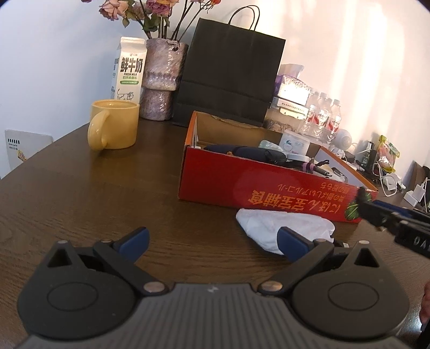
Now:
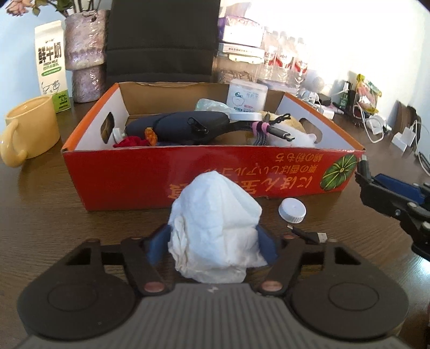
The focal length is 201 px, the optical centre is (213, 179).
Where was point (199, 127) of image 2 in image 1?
[271, 158]
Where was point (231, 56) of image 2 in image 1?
[282, 110]
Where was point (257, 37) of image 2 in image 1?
[304, 97]
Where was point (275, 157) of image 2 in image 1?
[321, 185]
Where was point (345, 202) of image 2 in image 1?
[360, 231]
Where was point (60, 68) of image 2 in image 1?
[137, 82]
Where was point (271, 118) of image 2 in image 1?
[315, 162]
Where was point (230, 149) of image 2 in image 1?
[297, 173]
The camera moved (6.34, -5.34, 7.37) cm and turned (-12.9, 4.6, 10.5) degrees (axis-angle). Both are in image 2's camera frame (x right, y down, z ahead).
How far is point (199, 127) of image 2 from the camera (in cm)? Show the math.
In image 1: (271, 158)
Lens distortion: small
Without the rotation = (271, 158) rotated by (12.9, -4.6, -10.5) degrees = (247, 102)
Disparity in x = 247 − 199 = 48 px
Pixels from centre = 247 − 213 = 34 px
Depth = (focal length × move right − pixels from centre × move ahead) ÷ disparity = (201 × 6.34 − 34 × 7.37) ÷ 48 = (1274.34 − 250.58) ÷ 48 = 1023.76 ÷ 48 = 21.3 cm
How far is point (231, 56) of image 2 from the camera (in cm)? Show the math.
In image 1: (282, 110)
Lens distortion: too large to triangulate
Depth by eye ≈ 40.6 cm
